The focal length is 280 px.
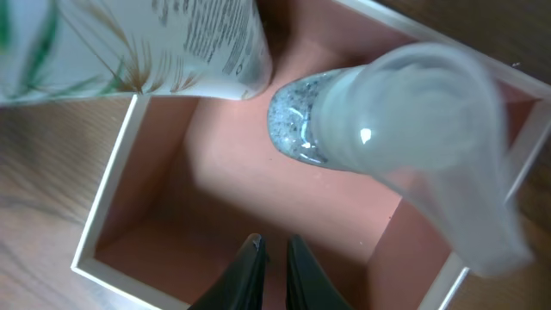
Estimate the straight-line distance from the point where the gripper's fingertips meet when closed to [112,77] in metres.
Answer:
0.07

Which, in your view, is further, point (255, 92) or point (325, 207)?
point (325, 207)

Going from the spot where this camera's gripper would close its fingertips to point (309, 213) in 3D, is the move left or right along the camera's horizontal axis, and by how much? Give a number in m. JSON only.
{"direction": "right", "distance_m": 0.031}

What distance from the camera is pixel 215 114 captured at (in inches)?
9.08

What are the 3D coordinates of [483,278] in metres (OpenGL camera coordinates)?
(0.181, -0.107, -0.238)

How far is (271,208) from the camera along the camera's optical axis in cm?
23.7

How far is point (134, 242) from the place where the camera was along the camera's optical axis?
191 millimetres

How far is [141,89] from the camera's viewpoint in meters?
0.07

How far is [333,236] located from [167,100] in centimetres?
16.8

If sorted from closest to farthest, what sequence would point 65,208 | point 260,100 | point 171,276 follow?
point 171,276, point 260,100, point 65,208

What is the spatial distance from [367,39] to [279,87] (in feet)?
0.27

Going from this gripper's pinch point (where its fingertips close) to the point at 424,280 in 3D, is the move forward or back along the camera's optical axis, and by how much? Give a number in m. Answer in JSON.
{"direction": "forward", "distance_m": 0.064}

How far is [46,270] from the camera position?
25.6 cm

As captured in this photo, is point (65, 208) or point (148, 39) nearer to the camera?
point (148, 39)

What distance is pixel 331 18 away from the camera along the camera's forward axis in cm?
15.6

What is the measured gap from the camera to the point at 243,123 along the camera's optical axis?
0.756 feet

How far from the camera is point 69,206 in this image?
248 millimetres

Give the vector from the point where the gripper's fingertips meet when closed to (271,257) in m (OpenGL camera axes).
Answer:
(-0.001, -0.056, -0.148)

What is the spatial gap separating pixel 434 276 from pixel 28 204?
1.065ft

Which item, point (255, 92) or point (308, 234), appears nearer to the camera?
point (255, 92)

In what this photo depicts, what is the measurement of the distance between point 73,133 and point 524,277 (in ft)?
1.33

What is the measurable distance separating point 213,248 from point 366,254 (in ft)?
0.43

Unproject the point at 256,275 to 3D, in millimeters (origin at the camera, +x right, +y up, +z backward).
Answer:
(-5, -35, -80)

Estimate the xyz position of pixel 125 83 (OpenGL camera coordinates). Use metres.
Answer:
(-0.034, 0.016, -0.064)

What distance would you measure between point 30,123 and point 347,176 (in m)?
0.28

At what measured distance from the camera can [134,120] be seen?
0.14 metres

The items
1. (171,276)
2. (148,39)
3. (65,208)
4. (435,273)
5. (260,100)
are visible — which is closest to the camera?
(148,39)
